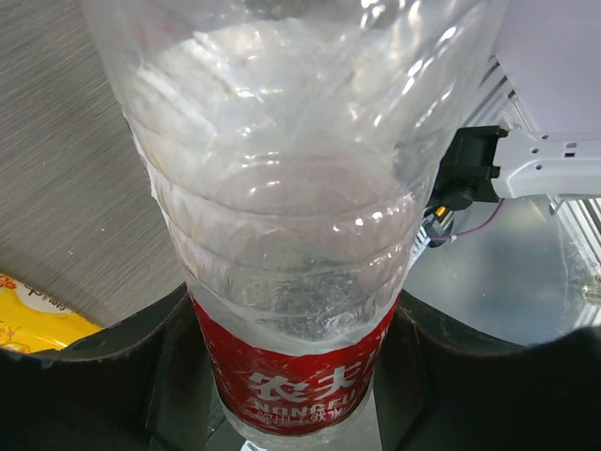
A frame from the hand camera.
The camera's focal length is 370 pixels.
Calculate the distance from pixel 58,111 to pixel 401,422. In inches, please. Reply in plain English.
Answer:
Measured in 3D, the distance from pixel 58,111 to pixel 401,422 is 15.5 in.
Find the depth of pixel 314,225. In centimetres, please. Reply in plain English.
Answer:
The camera is separated from pixel 314,225 by 5.4 cm.
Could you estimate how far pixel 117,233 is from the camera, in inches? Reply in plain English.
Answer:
From the lens, pixel 117,233 is about 14.3 in away.
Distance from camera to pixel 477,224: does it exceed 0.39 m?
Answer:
Yes.
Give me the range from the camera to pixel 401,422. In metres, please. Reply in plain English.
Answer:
The camera sees pixel 401,422 at a depth of 0.090 m.
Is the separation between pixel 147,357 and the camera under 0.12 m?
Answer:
Yes.
